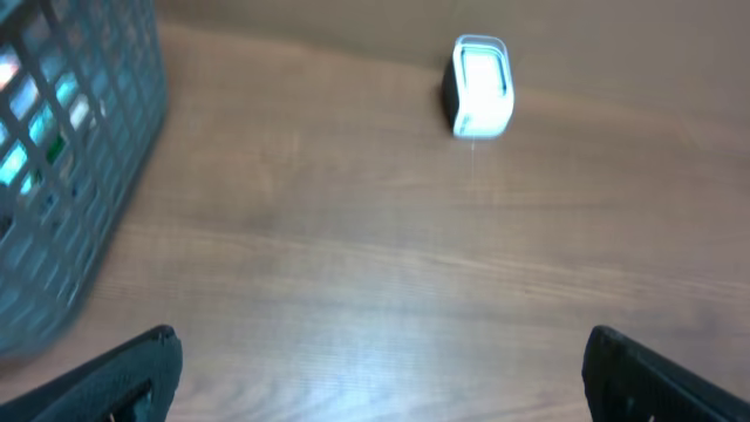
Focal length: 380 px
Operator: Am I to the right of the basket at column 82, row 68, meaning I should slide left? Write 1 for yes and 0 for no.
Robot: 1
Operator: Approach-axis distance from fingertips to the basket, please. (Unit: centimetres) Leave out the unit.
Robot: 23.3
Operator: In this camera frame, is the basket above or below where the gripper is pointing, i.e. should it move up or down?
Robot: up
